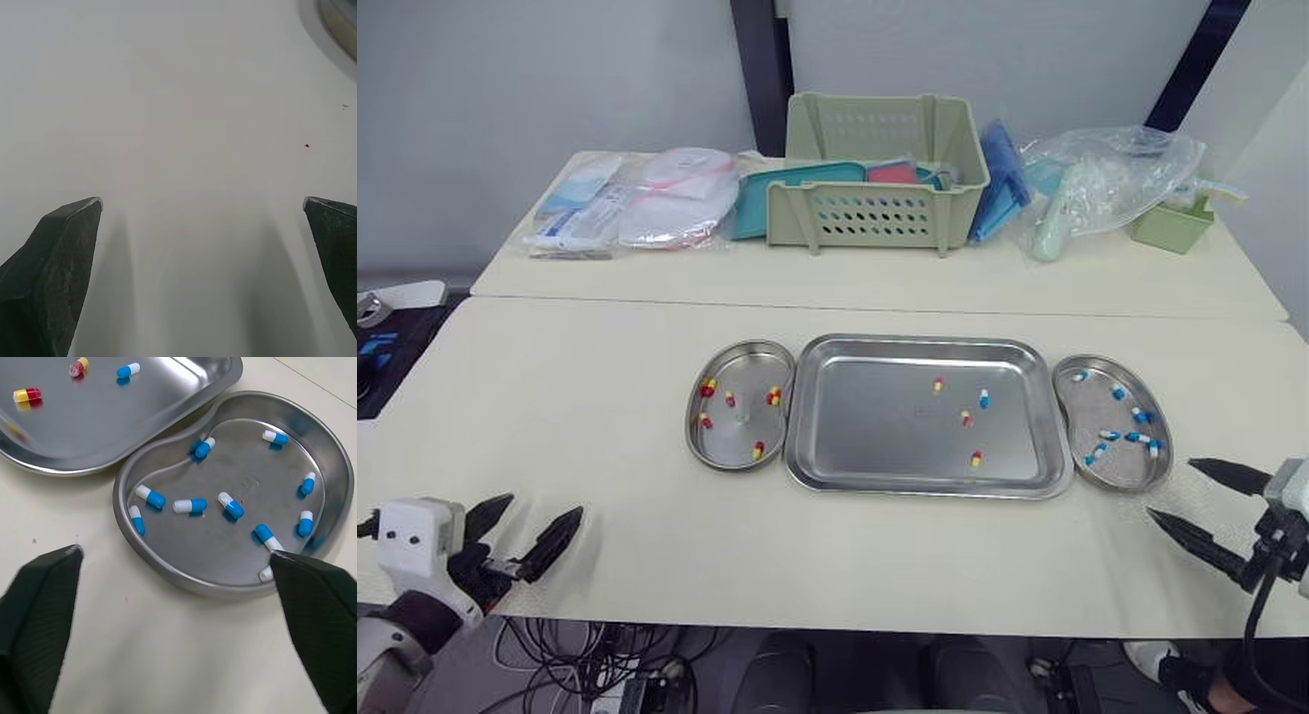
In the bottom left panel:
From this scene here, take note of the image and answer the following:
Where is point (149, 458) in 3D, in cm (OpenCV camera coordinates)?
(-1.8, -4.8, 18.0)

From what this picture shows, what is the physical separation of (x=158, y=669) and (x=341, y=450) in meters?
0.193

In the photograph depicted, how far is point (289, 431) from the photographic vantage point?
23.8cm

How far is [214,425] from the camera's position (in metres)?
0.220

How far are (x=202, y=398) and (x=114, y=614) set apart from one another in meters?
0.163

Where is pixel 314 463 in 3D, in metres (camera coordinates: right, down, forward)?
(0.103, -0.054, 0.228)

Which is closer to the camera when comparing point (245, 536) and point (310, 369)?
point (245, 536)

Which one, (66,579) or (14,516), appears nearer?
(66,579)

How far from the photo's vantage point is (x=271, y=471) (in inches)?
8.99

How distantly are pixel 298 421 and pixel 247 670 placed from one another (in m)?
0.187

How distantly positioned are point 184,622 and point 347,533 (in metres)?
0.142

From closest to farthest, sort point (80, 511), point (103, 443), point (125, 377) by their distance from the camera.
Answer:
point (80, 511)
point (103, 443)
point (125, 377)

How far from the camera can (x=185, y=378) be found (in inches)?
10.30

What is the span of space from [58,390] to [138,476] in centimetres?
11.1

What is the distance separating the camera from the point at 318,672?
0.252 ft

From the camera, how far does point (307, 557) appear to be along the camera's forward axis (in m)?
0.092

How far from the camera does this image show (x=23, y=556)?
0.149 m

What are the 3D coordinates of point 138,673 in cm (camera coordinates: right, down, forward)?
(-1.9, 6.6, 13.6)

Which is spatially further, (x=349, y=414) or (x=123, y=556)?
(x=349, y=414)

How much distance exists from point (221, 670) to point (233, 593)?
0.127 feet

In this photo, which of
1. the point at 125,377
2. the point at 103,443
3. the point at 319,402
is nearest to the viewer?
the point at 103,443

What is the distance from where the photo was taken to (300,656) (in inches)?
3.37

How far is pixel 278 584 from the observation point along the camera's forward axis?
3.95 inches
